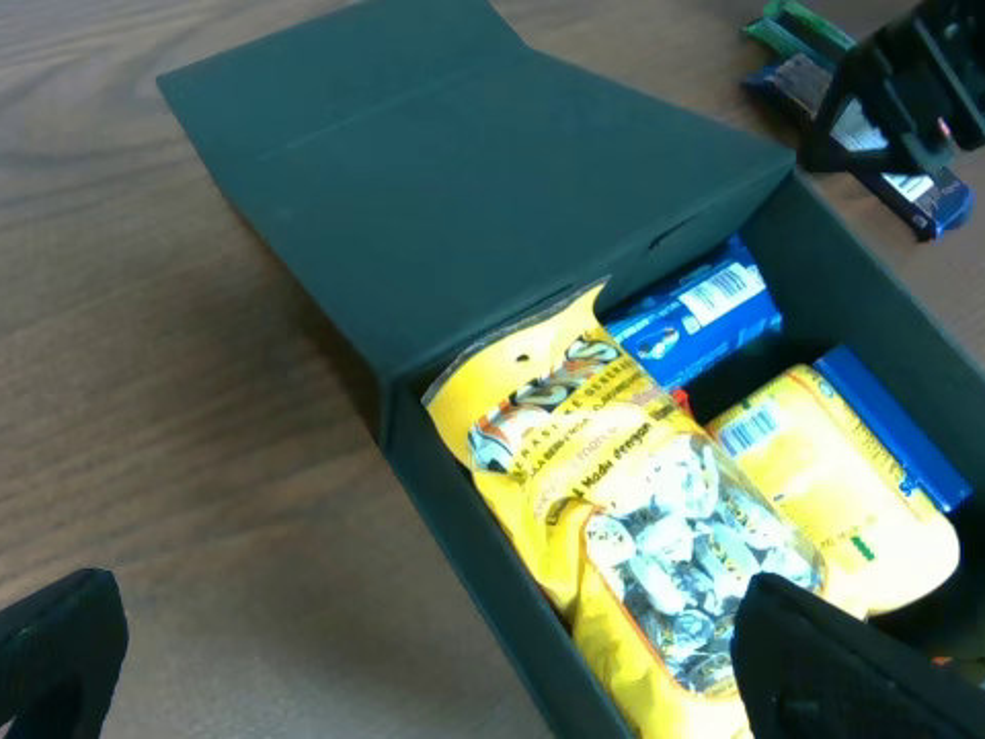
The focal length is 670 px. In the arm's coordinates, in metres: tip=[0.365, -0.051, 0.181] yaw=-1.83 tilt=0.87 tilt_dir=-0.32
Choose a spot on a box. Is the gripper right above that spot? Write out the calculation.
Box: at (456, 177)
Where the gripper would land: (380, 640)
Offset right in the picture ≈ 0.025 m
Offset up in the picture ≈ 0.192 m
Picture right, in the arm's axes = (cos(yaw), sin(yaw)) = (cos(-1.83), sin(-1.83)) = (-0.256, -0.967)
Picture up, in the arm's axes = (-sin(yaw), cos(yaw)) = (0.967, -0.256)
Move = offset right * picture right + offset up * picture up = 0.025 * (-0.256, -0.967) + 0.192 * (0.967, -0.256) = (0.179, -0.073) m
New position = tip + move = (0.365, -0.051) + (0.179, -0.073) = (0.544, -0.124) m
Length of the move = sqrt(0.179^2 + (-0.073)^2) = 0.193 m
Lined up (within 0.02 m)? 0.193 >= 0.02, so no
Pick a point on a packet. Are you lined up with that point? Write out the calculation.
Packet: at (639, 522)
Where the gripper would land: (380, 640)
Offset right in the picture ≈ 0.082 m
Offset up in the picture ≈ 0.036 m
Picture right, in the arm's axes = (cos(yaw), sin(yaw)) = (cos(-1.83), sin(-1.83)) = (-0.256, -0.967)
Picture up, in the arm's axes = (-sin(yaw), cos(yaw)) = (0.967, -0.256)
Move = offset right * picture right + offset up * picture up = 0.082 * (-0.256, -0.967) + 0.036 * (0.967, -0.256) = (0.014, -0.089) m
New position = tip + move = (0.365, -0.051) + (0.014, -0.089) = (0.379, -0.140) m
Length of the move = sqrt(0.014^2 + (-0.089)^2) = 0.090 m
Lined up (within 0.02 m)? 0.090 >= 0.02, so no
